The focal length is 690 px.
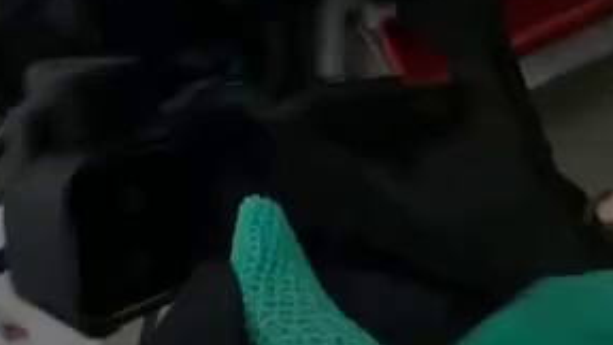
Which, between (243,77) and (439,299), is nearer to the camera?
(439,299)

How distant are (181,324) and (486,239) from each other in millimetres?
94

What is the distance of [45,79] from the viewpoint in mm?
174

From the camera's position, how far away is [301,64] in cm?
18.0

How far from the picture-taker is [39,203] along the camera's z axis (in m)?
0.165

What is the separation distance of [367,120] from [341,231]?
0.028 metres

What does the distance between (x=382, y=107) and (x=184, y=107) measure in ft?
0.167

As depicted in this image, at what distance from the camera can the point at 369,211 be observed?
0.552 feet

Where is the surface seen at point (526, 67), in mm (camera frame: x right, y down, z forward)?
(562, -276, 1931)

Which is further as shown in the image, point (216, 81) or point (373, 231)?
point (216, 81)

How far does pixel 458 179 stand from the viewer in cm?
17.1

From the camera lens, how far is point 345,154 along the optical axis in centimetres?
17.0

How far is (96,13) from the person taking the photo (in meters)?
0.216

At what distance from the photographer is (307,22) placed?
7.00 inches

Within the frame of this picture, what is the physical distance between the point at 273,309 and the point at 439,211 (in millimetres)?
83

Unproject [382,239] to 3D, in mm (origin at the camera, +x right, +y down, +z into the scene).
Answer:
(17, 16, 168)

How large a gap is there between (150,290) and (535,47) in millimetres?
1862

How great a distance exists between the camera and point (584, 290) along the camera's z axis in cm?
13.6

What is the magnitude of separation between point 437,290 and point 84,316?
0.280 ft

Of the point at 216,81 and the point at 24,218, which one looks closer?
the point at 24,218

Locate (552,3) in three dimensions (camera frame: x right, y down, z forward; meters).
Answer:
(0.609, -0.429, 1.880)
